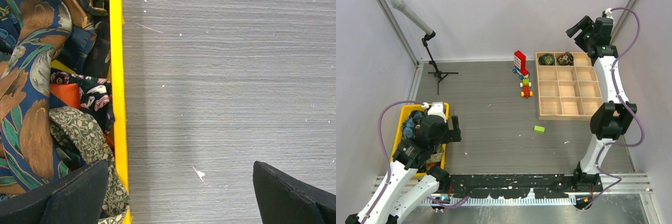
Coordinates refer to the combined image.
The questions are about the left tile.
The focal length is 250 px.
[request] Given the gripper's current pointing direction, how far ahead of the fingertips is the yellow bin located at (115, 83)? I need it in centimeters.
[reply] 12.7 centimetres
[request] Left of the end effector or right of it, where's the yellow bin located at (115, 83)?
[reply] left
